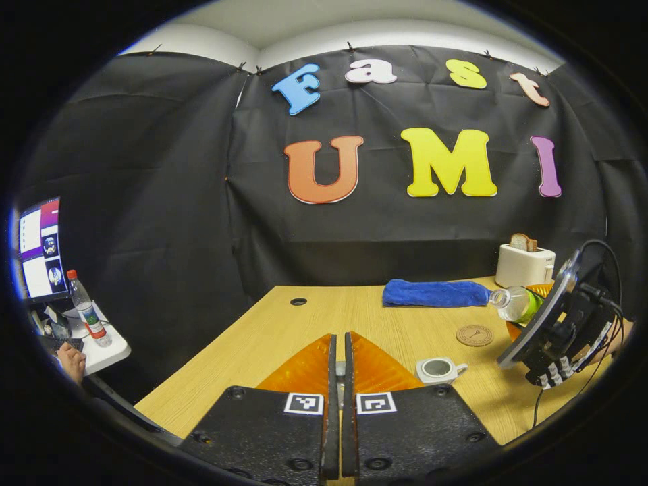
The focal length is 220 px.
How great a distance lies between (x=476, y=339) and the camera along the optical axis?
329mm

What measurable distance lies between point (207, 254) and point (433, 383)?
0.807 m

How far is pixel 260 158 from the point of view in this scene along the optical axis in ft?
2.636

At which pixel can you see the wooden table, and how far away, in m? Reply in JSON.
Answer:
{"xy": [285, 337], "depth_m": 0.436}

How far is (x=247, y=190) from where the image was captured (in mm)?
807

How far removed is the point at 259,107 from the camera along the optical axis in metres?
0.823

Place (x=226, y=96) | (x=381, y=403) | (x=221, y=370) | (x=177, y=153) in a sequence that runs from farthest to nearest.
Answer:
(x=226, y=96) > (x=177, y=153) > (x=221, y=370) > (x=381, y=403)

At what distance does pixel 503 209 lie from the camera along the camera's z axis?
0.563 metres

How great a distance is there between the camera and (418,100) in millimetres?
611

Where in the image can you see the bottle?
(514, 302)

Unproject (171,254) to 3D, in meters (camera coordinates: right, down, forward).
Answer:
(-0.529, 0.041, 0.615)

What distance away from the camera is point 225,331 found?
0.446m

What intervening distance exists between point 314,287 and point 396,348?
42.8cm

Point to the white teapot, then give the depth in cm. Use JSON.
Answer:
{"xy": [439, 370], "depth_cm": 21.7}

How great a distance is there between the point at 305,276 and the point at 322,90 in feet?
3.042

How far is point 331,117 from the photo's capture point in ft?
2.445

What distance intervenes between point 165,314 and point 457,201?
110.4cm

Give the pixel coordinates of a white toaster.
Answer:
[524,264]

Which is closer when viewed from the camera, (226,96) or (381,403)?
(381,403)

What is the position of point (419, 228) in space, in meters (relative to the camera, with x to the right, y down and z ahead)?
(0.311, -0.055, 0.656)

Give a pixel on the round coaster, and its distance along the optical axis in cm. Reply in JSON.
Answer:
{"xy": [475, 335], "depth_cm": 34.3}

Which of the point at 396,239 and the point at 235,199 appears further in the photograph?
the point at 235,199

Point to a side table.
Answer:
[102, 351]
